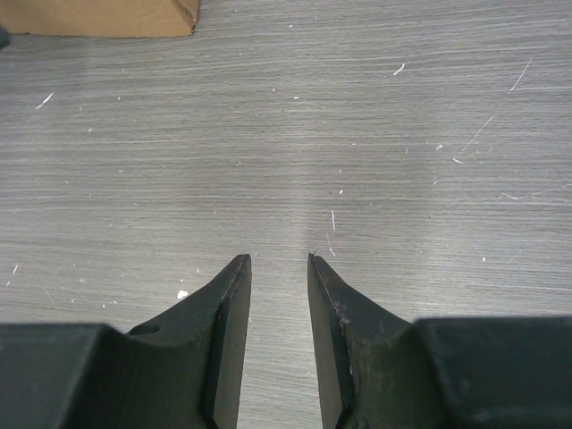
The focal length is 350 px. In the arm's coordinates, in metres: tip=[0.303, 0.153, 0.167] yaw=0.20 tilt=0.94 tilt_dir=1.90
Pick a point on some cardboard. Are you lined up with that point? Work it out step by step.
Cardboard: pixel (98, 18)
Spot straight below the gripper: (312, 249)
Offset right in the image ≈ -0.181 m
Offset up in the image ≈ 0.204 m
Image right, in the arm's axes = (cos(yaw), sin(yaw)) = (cos(0.20), sin(0.20)) = (0.980, 0.199)
Image up, in the arm's axes = (-sin(yaw), cos(yaw)) = (-0.199, 0.980)
Move = offset right × image right + offset up × image up = -0.181 × (0.980, 0.199) + 0.204 × (-0.199, 0.980) = (-0.218, 0.164) m
Target = tip + move = (0.303, 0.153) + (-0.218, 0.164) = (0.085, 0.317) m
Distance to move = √((-0.218)² + 0.164²) = 0.273 m
Lined up (within 0.02 m)? 0.273 ≥ 0.02, so no
